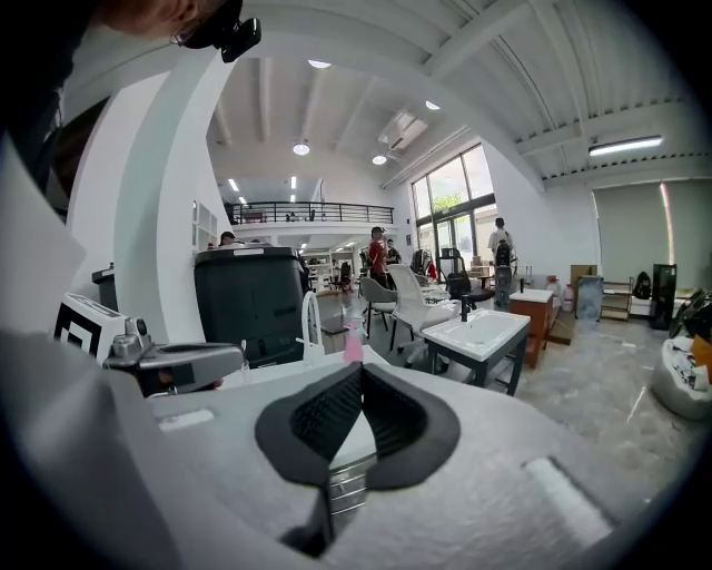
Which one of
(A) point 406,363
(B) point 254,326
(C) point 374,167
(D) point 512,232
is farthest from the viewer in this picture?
(C) point 374,167

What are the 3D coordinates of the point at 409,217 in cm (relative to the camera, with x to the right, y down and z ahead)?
(207.7, -266.6, 654.2)

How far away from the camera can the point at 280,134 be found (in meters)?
4.56

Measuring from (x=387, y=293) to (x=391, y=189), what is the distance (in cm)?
715.2

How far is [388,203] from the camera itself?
7.31 metres

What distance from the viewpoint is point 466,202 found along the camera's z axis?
14.773ft

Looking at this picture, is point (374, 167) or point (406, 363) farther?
point (374, 167)

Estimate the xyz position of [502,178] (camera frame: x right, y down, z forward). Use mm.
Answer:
(3715, -2697, 3176)

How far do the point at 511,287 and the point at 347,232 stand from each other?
570.4cm

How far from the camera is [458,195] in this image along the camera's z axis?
4762mm

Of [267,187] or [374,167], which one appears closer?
[267,187]

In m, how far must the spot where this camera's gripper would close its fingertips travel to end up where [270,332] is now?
0.82

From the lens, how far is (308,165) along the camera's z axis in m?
5.51

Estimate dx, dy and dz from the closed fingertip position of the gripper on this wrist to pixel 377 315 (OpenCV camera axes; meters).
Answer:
(0.340, 0.567, 2.948)

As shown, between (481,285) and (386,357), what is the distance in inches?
74.43

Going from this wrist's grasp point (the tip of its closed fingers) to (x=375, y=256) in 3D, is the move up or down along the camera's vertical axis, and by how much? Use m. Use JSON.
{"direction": "up", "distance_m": 0.497}

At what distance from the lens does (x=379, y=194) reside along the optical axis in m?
7.07

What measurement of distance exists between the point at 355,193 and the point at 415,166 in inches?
103.72

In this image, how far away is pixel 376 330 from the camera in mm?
2365

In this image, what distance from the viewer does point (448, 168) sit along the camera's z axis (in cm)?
484.4

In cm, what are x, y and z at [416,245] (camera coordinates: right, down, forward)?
(232.3, -149.5, 657.6)

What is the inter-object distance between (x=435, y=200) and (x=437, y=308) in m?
5.94

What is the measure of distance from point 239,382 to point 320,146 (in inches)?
300.10

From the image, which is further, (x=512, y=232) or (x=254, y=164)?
(x=254, y=164)

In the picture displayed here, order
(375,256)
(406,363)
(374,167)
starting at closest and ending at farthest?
1. (406,363)
2. (375,256)
3. (374,167)

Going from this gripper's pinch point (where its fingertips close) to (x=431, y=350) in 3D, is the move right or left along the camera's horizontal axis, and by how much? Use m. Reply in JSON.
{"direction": "right", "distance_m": 0.444}

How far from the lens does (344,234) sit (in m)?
6.66
